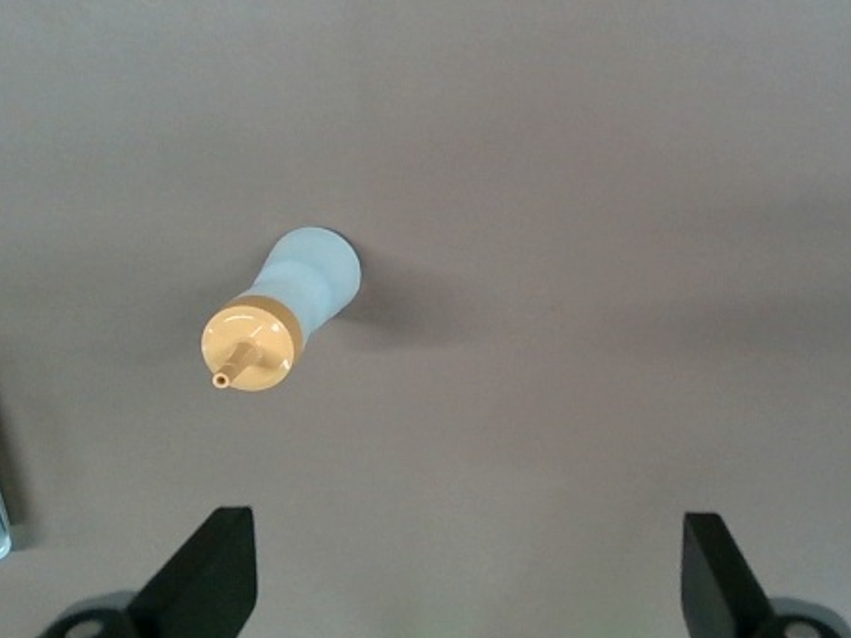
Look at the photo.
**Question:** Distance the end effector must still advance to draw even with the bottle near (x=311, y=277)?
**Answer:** 32.7 cm

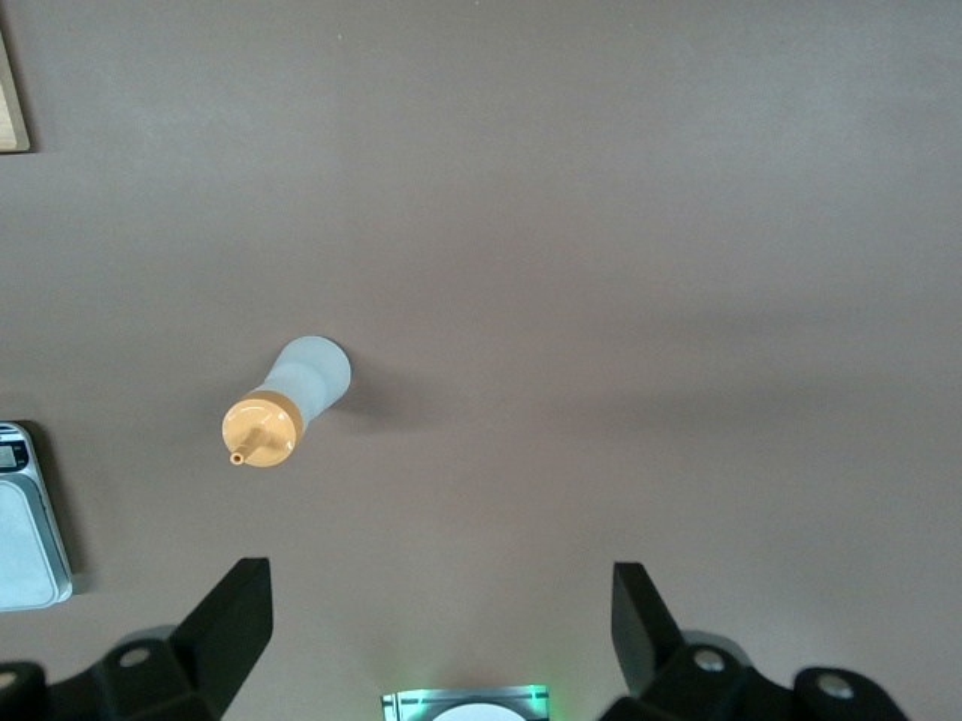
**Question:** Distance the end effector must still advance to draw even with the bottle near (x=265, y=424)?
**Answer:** 24.7 cm

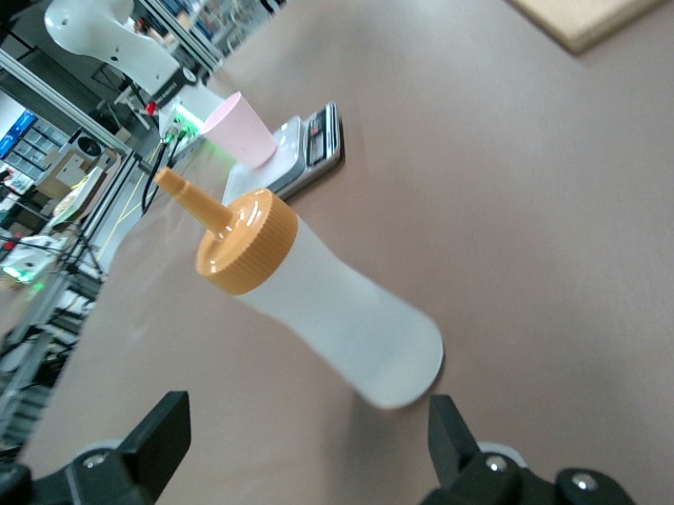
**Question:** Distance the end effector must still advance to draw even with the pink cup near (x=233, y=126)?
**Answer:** 38.0 cm

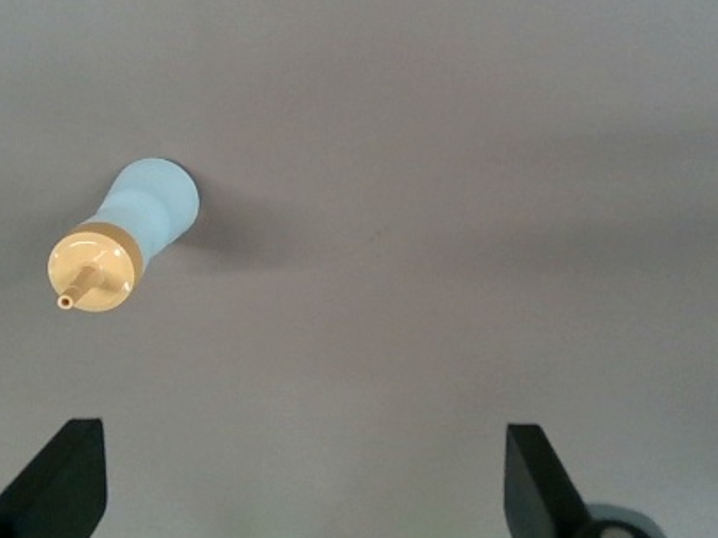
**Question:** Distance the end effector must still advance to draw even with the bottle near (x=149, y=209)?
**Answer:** 31.9 cm

